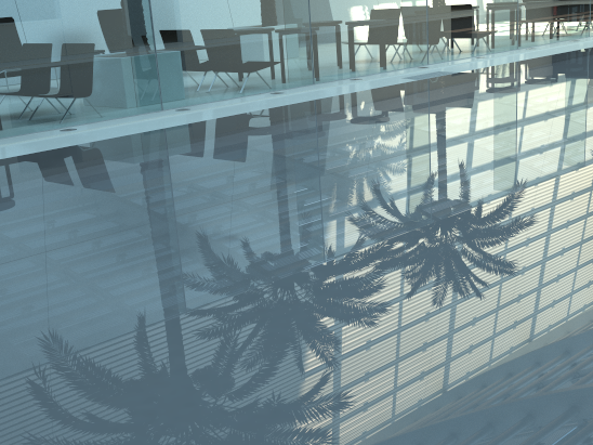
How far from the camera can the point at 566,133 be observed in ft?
29.6

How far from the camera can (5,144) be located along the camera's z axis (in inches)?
409

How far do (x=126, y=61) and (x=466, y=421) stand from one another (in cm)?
934

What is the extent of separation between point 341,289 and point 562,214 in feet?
6.36

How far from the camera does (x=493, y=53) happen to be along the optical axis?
17622 millimetres

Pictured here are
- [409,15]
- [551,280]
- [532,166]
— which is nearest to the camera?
[551,280]

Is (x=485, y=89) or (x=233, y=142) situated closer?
(x=233, y=142)

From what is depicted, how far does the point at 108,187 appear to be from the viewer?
311 inches

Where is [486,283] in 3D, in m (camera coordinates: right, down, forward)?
(0.98, 0.31, 4.81)

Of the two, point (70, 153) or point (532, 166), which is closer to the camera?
point (532, 166)

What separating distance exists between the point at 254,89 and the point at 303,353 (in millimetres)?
9717

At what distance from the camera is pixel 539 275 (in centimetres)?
487

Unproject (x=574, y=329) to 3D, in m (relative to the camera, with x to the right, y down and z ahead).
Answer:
(1.22, 0.47, 4.09)

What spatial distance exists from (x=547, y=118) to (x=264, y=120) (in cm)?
323

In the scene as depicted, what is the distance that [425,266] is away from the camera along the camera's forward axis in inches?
203

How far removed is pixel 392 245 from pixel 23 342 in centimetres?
225

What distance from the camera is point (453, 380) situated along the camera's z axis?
144 inches

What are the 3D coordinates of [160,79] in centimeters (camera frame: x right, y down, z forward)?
(-170, -177, 1225)

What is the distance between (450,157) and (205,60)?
539 cm

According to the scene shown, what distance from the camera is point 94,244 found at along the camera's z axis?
241 inches

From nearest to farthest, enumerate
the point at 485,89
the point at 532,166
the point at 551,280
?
1. the point at 551,280
2. the point at 532,166
3. the point at 485,89

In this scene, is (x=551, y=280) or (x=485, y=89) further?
(x=485, y=89)

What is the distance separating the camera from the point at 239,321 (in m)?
4.50
